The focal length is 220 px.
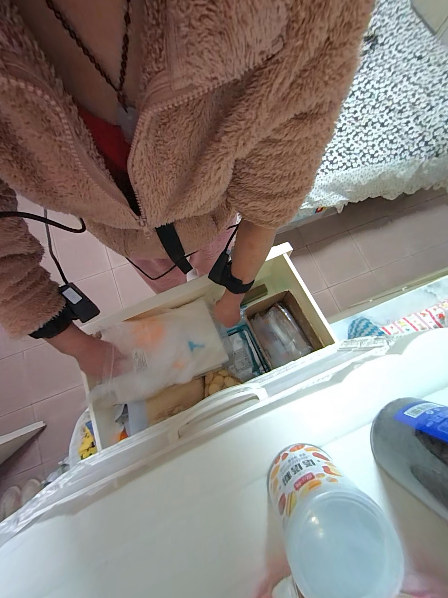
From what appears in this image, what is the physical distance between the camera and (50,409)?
111.8 cm

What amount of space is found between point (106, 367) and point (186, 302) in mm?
251

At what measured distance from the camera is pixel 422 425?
0.565 feet

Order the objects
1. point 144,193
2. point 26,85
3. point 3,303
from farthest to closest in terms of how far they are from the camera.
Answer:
point 3,303
point 144,193
point 26,85

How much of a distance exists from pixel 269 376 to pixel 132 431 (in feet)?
1.047

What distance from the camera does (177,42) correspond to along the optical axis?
0.119 meters

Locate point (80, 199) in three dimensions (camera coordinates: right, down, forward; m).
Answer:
(-0.163, -0.112, 0.244)

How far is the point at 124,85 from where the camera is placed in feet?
0.542

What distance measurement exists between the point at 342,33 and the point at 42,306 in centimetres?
42.2

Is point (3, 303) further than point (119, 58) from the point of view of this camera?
Yes

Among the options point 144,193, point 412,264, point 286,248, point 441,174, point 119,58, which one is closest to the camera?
point 119,58

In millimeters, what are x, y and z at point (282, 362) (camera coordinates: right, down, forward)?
(142, 156, 528)

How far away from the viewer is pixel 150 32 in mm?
126

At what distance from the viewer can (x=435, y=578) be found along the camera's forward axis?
0.168m

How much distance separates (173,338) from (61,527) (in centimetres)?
34.7

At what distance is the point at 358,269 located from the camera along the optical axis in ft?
4.338

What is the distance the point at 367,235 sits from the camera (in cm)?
140.8

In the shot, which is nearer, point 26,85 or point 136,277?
point 26,85

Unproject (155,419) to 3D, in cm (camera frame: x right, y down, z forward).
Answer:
(-15.5, 27.4, 48.6)

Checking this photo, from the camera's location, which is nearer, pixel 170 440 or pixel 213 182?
pixel 213 182

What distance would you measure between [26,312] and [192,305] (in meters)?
0.341

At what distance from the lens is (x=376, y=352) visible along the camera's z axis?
26.9cm

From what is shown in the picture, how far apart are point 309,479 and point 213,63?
0.280 meters
